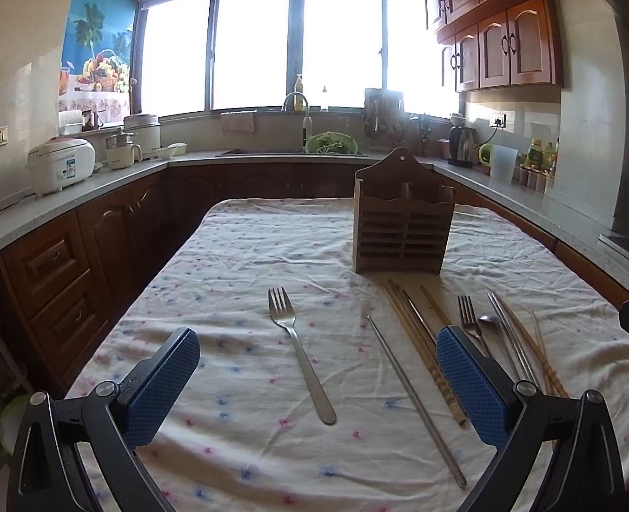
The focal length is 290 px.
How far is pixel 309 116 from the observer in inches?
69.67

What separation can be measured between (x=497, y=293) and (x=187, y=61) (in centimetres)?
243.3

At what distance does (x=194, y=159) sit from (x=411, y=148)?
1316 millimetres

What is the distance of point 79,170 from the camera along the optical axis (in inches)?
35.59

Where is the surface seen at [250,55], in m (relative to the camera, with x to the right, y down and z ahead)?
(-0.483, -1.496, 1.738)

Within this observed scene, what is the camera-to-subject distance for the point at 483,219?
673 millimetres

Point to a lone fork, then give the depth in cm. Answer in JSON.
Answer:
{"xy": [299, 352], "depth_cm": 28.0}

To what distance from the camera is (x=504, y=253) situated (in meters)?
0.496

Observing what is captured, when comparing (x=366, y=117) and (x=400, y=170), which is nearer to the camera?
(x=400, y=170)

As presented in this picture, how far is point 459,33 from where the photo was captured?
1.217m

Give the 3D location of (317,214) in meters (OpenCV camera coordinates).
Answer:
(0.008, -0.097, 0.676)

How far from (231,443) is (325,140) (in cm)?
166.5

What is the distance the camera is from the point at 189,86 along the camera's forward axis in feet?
5.937

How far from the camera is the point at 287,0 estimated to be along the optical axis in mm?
1529

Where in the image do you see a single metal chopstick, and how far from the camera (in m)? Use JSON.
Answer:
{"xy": [416, 403], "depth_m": 0.219}

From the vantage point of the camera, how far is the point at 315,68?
1771 mm

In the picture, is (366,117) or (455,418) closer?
(455,418)

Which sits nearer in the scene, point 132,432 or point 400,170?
point 132,432

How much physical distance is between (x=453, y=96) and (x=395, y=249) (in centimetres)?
208.6
